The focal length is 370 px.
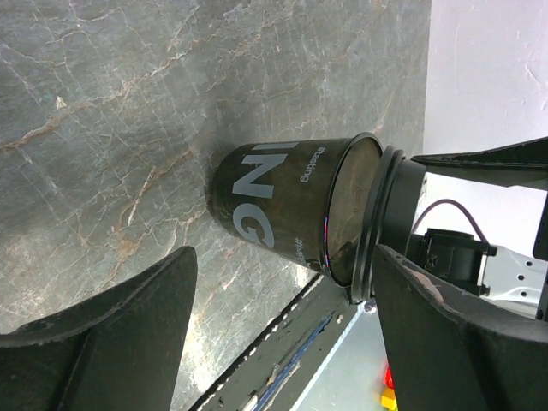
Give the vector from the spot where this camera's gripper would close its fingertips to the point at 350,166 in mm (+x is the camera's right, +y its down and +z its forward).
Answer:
(36, -39, 39)

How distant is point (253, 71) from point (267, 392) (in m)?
0.28

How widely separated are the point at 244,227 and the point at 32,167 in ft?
0.36

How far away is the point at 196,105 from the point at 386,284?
0.511ft

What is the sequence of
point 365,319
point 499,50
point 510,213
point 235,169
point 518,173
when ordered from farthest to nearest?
point 510,213 > point 499,50 > point 365,319 > point 235,169 > point 518,173

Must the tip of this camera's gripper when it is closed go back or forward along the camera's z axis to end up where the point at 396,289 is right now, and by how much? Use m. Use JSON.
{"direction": "back", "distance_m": 0.035}

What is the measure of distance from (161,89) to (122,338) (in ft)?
0.50

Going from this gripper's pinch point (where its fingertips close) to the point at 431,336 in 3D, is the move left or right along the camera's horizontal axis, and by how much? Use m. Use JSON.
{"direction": "right", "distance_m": 0.034}

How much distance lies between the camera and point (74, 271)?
17.7 centimetres

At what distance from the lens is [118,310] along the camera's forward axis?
8.5 centimetres

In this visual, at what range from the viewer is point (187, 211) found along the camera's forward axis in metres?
0.23

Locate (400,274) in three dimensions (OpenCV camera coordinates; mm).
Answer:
(38, 21, 109)

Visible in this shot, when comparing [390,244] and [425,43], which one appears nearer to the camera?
[390,244]

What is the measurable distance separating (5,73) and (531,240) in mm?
821

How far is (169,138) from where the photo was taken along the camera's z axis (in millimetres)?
210

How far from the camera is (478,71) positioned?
63.6 cm

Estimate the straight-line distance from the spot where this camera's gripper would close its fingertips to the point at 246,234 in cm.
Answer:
8.2

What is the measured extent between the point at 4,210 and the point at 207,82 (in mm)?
127

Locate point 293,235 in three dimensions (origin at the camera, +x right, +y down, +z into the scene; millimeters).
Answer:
(10, 16, 194)

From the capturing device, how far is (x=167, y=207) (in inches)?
8.52

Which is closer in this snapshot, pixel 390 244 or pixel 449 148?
pixel 390 244

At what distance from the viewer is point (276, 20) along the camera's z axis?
0.27 meters

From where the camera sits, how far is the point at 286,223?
0.20m

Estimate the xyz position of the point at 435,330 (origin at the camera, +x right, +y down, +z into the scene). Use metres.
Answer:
(0.037, 0.029, 0.084)

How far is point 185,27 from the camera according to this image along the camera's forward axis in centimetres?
20.7

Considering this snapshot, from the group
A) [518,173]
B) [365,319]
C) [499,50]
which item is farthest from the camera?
[499,50]

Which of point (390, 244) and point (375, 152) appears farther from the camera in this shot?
point (375, 152)
